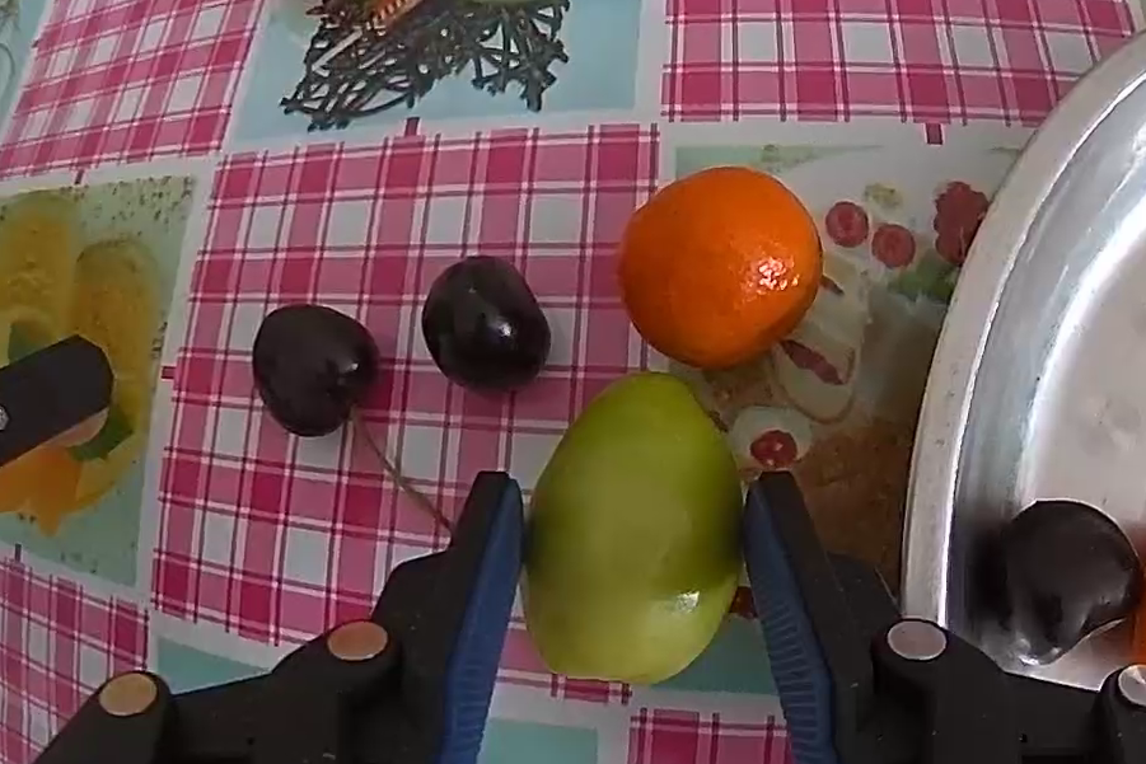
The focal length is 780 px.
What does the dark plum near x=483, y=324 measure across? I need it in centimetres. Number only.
2.3
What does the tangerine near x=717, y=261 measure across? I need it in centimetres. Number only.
3.5
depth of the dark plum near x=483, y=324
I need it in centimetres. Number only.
14.5
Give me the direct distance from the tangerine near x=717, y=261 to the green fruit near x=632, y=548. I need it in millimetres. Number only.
49
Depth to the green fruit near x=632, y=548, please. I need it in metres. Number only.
0.112
